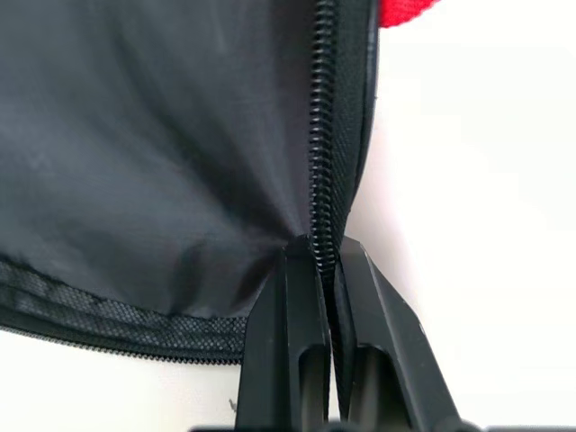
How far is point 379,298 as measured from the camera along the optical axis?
6.8 cm

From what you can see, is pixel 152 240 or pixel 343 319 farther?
pixel 152 240

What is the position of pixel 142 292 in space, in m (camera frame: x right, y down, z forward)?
(-0.042, 0.023, 0.106)

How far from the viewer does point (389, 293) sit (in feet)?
0.233

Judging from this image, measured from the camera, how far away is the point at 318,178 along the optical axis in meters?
0.075

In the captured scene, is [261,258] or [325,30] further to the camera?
[261,258]

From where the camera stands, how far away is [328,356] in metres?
0.063

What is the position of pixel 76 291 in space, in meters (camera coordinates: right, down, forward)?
(-0.065, 0.023, 0.110)

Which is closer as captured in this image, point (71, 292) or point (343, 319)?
point (343, 319)

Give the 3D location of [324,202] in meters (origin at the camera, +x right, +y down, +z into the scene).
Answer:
(0.009, -0.003, 0.076)

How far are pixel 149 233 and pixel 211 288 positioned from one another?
2.4 cm

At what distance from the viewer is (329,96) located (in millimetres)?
69

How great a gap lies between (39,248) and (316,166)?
9.6cm

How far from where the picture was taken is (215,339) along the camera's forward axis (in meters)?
0.102

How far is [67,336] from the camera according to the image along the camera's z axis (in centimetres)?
10.7

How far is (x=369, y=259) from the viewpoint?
0.253 ft

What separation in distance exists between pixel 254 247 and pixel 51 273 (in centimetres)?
6.6

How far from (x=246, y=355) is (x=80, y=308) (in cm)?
7.3

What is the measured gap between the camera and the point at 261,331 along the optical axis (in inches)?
2.52

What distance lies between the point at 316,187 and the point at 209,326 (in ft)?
0.184

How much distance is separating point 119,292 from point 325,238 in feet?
0.225
